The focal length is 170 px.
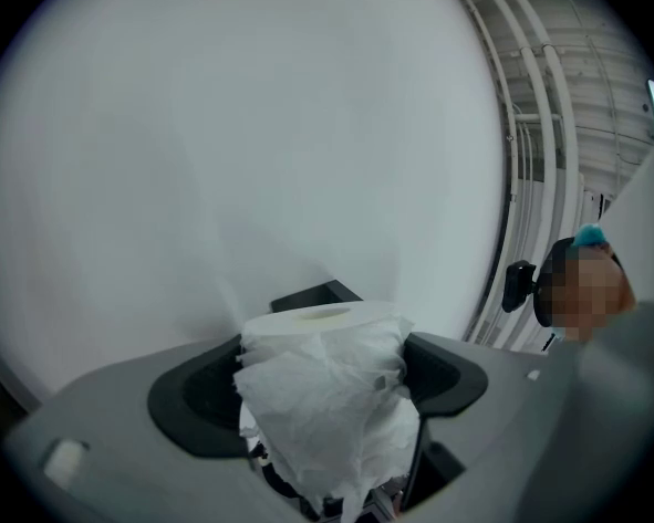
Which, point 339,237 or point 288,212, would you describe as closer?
point 288,212

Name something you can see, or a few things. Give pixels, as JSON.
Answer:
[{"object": "full white toilet paper roll", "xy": [324, 407]}]

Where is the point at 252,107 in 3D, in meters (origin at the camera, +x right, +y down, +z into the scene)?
(-0.080, -0.163, 0.128)

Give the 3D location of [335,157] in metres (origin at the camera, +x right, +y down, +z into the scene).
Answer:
(0.011, -0.134, 0.192)

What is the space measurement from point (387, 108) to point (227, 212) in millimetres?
287

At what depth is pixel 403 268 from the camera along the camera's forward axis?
0.33 meters

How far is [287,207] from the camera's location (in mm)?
184

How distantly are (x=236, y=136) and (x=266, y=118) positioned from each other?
3.9 cm

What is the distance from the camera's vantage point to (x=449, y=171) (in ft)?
1.10

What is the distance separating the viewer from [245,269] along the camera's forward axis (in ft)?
0.60

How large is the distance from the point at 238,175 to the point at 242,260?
0.09m

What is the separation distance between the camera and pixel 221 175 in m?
0.14

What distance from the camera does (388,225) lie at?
274 millimetres

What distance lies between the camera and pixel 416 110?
229 millimetres

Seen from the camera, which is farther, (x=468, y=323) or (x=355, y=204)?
(x=468, y=323)

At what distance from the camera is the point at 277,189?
17.2cm

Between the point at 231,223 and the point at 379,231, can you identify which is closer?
the point at 231,223

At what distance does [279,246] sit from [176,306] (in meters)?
0.14
